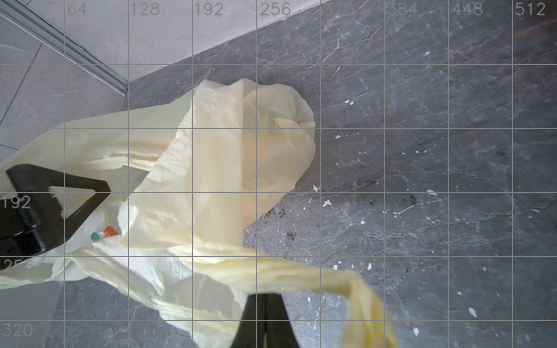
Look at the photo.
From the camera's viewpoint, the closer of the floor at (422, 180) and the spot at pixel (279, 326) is the spot at pixel (279, 326).
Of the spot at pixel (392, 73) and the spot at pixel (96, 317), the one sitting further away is the spot at pixel (96, 317).
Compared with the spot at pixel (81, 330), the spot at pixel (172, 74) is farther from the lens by 0.131 meters.
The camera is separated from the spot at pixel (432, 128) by 0.233 meters.
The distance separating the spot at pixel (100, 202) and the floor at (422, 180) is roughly 0.359 meters.
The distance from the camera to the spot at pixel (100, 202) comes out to 0.213 meters.
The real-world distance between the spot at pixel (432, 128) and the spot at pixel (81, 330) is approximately 0.684 meters.
